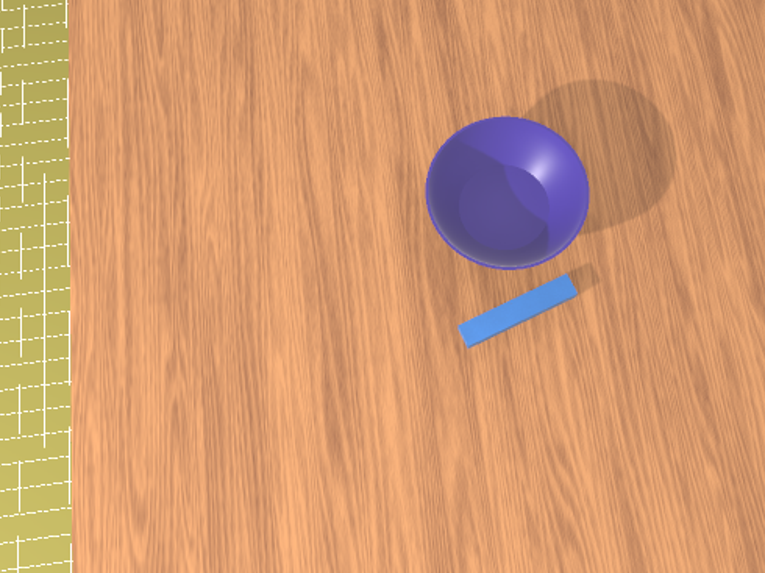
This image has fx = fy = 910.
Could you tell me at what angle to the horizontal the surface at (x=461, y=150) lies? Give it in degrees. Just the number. 56
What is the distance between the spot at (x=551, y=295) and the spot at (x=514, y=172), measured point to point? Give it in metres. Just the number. 0.084
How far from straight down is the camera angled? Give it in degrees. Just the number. 15
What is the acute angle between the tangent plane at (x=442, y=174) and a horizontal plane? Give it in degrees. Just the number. 57
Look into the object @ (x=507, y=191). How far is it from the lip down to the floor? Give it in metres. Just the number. 0.028
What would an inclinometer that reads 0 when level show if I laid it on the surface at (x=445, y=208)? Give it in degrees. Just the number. 52
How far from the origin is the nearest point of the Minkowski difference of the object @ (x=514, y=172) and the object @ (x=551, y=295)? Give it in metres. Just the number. 0.018
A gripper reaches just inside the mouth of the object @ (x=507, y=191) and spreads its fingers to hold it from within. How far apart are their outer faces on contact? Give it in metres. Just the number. 0.095
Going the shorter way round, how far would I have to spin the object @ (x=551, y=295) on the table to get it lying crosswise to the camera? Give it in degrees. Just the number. 25
